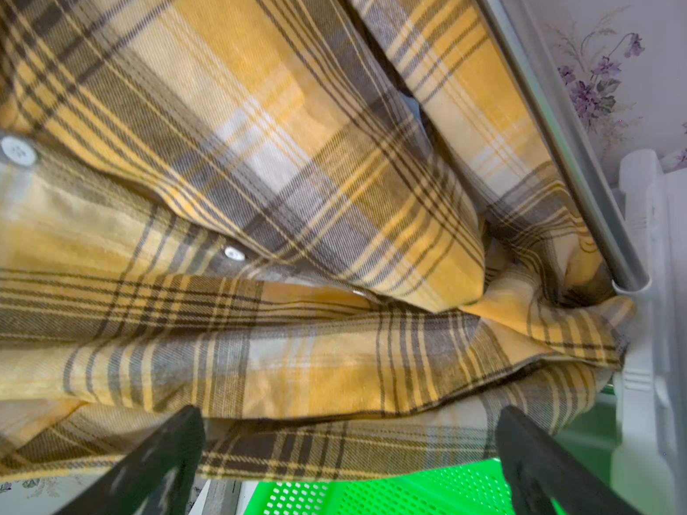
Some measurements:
Question: how far till the fingertips are even with the green basket at pixel (388, 499)
(in millimeters) Leave out the unit.
Answer: 116

Question: Looking through the wrist camera, do I go up or down to face the green basket at pixel (388, 499) head-on?
Answer: down

Question: Gripper needs to go left or right to reach the green basket at pixel (388, 499)?
Answer: right

